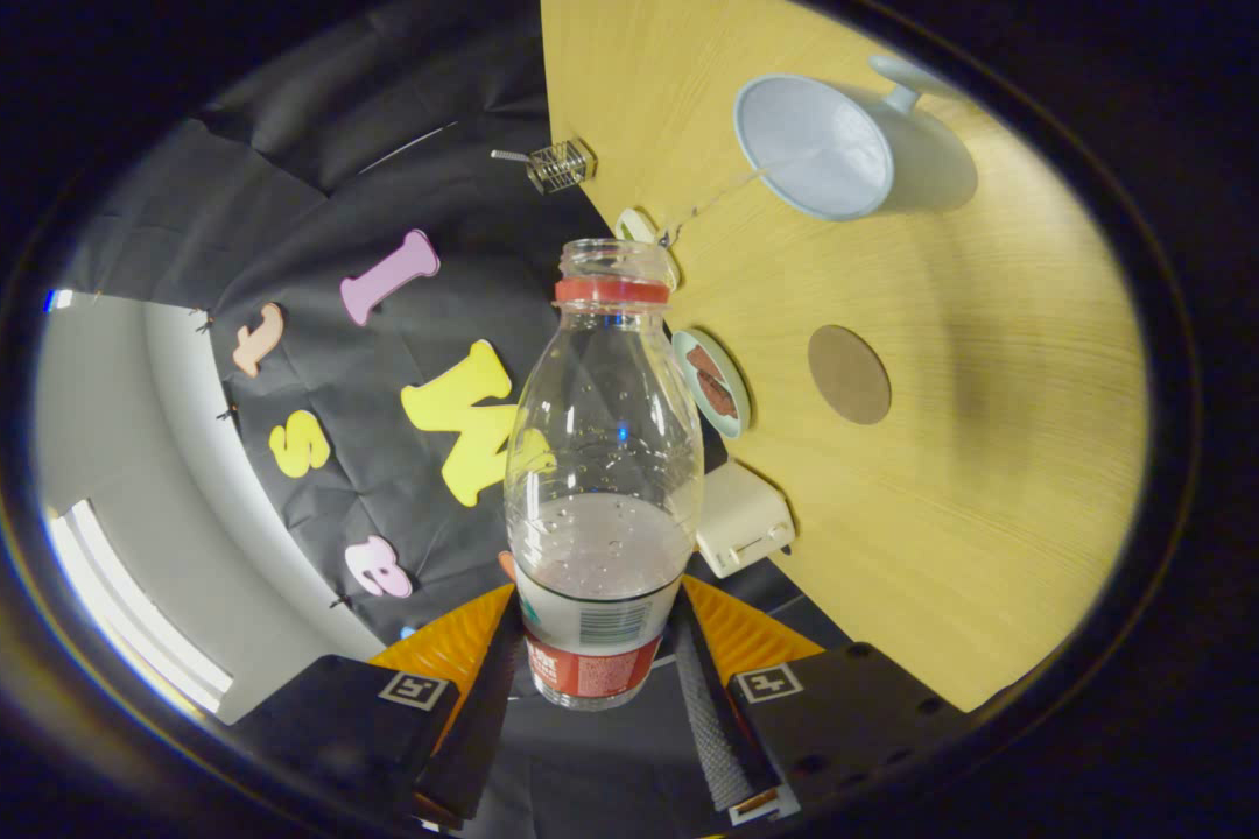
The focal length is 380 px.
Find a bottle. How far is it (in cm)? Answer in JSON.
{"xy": [603, 487], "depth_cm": 9.2}
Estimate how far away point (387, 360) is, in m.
0.832
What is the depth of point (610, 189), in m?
0.542
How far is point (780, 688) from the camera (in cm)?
6.0
